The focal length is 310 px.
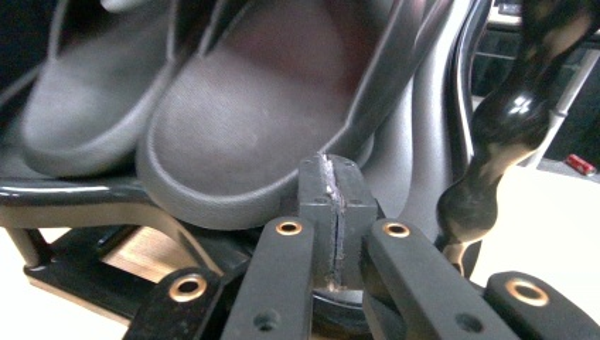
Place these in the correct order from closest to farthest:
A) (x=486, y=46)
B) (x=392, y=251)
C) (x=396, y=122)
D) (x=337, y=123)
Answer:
(x=392, y=251), (x=337, y=123), (x=396, y=122), (x=486, y=46)

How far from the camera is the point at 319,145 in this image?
0.420 feet

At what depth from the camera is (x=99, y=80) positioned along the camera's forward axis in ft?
0.54

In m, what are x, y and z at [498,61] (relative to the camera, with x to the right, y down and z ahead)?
(0.956, -0.518, 1.464)

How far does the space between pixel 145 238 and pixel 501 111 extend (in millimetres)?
275

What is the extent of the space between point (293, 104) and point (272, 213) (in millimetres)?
56

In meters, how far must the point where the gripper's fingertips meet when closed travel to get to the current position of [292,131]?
0.03

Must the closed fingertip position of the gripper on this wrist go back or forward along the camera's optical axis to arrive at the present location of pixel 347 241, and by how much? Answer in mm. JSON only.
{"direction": "back", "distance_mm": 35}

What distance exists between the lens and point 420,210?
13.3 cm

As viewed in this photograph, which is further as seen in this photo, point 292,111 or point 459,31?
point 459,31

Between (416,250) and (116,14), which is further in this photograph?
(116,14)

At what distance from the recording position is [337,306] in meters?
0.09

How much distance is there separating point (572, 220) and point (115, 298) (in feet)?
1.42

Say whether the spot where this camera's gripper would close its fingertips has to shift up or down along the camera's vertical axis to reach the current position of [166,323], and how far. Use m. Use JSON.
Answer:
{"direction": "down", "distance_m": 0.017}

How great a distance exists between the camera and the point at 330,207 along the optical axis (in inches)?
2.99

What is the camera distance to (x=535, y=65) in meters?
0.07

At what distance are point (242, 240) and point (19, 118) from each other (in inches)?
7.30

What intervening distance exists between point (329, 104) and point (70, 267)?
0.22 meters

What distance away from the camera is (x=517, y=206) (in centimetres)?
33.8

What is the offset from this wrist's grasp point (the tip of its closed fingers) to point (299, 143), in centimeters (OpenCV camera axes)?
(-0.9, -1.8, 1.8)

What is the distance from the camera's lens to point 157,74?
15.4cm

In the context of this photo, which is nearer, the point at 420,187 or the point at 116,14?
the point at 420,187

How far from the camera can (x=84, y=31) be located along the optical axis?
181 millimetres

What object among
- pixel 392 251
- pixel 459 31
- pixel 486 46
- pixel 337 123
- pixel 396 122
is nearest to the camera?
pixel 392 251

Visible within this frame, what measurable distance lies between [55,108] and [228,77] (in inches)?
3.62

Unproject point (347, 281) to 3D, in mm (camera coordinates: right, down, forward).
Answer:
(12, 29, 80)

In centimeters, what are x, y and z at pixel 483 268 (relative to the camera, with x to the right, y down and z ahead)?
(15.8, 8.5, 26.2)
